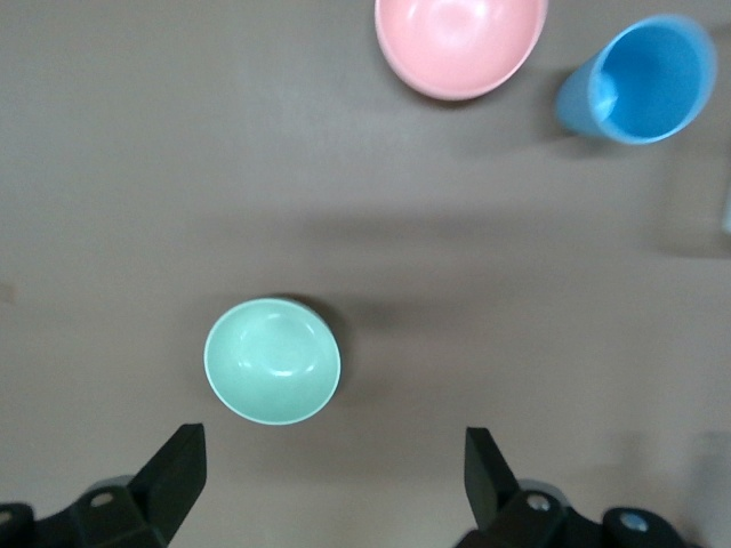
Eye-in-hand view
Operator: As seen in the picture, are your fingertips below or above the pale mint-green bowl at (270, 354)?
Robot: below
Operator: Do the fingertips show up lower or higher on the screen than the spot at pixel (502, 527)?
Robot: higher
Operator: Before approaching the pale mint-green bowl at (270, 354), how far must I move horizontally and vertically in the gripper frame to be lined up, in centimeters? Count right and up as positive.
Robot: -9.3, -6.2
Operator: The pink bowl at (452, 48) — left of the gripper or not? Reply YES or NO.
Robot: NO
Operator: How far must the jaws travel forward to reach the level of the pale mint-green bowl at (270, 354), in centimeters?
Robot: 31.0
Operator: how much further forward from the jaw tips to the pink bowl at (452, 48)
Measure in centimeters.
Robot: 25.7
